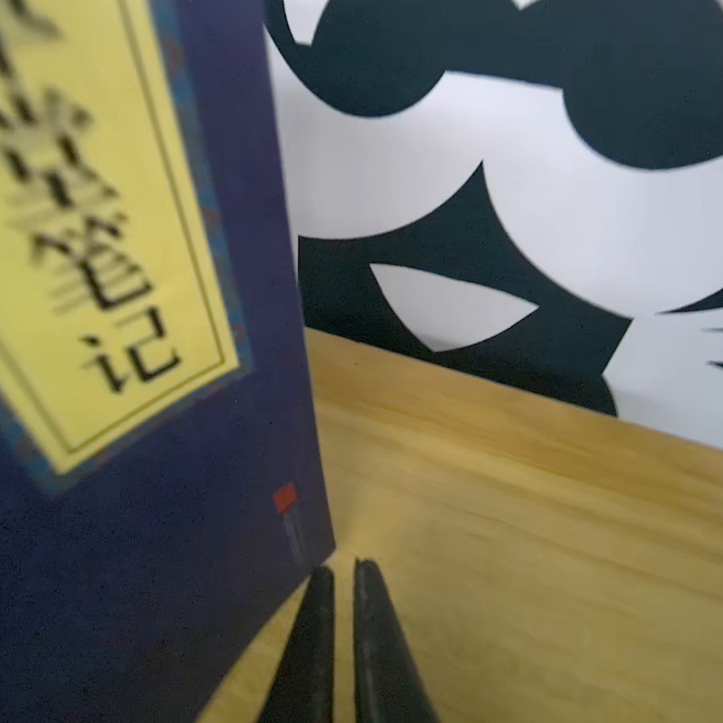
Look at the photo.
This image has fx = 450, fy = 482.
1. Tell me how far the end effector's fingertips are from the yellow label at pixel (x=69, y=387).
Approx. 6.6 cm
